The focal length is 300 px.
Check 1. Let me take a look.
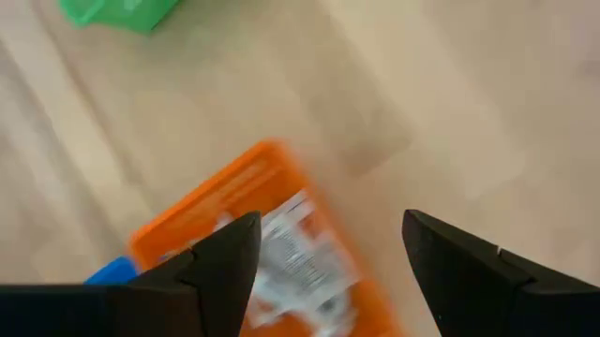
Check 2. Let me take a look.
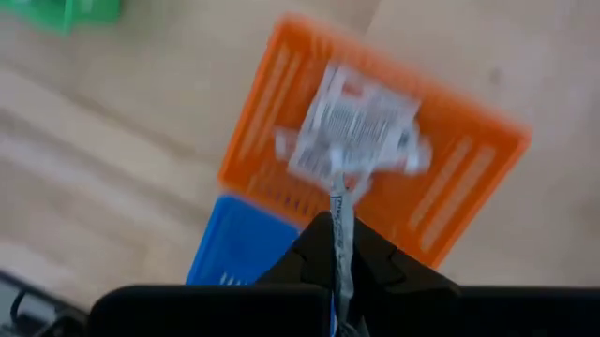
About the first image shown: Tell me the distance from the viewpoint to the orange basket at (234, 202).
213 mm.
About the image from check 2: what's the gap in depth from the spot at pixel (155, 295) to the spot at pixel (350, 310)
By about 44 mm.
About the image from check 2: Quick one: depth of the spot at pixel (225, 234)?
It's 242 mm away.
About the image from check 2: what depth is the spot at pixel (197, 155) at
255 mm.
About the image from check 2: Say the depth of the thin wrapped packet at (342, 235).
Estimated at 83 mm.
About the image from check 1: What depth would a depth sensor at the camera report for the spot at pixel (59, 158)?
Around 255 mm.
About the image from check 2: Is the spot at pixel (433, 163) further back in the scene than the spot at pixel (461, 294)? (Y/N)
Y
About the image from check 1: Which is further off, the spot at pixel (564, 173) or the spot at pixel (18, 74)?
the spot at pixel (18, 74)
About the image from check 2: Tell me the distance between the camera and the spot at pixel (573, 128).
I'd estimate 207 mm.
